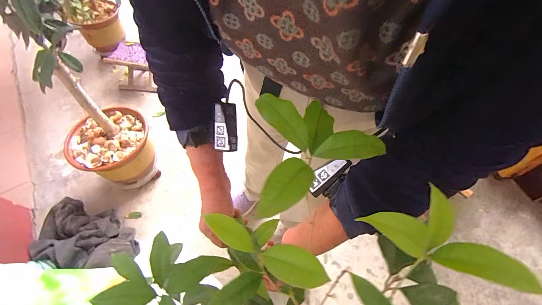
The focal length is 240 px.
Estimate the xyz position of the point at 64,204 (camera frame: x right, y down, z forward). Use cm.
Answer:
(-85.4, 21.7, 100.1)

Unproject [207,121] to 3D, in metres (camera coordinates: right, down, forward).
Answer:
(-0.094, -0.046, 0.356)

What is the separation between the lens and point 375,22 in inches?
6.32

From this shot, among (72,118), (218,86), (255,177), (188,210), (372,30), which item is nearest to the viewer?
(372,30)

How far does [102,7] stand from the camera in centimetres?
151.9

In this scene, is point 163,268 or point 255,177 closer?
point 163,268

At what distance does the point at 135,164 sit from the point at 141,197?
7.81 inches

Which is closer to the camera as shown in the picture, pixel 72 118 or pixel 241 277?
pixel 241 277

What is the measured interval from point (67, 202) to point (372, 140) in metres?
1.244

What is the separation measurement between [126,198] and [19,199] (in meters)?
0.414

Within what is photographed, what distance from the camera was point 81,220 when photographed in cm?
94.9

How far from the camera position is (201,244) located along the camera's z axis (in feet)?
3.902

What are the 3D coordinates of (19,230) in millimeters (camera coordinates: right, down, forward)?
(-1079, 337, 1037)

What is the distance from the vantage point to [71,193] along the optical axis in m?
1.109

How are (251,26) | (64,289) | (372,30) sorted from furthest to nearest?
1. (64,289)
2. (251,26)
3. (372,30)

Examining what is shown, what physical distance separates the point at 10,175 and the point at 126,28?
1.151 m

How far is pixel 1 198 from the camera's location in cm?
100.4

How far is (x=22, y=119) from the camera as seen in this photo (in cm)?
134.0

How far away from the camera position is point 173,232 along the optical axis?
1.146 metres

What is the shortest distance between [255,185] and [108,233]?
0.604m

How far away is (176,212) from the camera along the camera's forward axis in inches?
46.59

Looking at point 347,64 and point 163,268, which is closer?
point 347,64

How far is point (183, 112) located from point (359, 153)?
0.784 feet
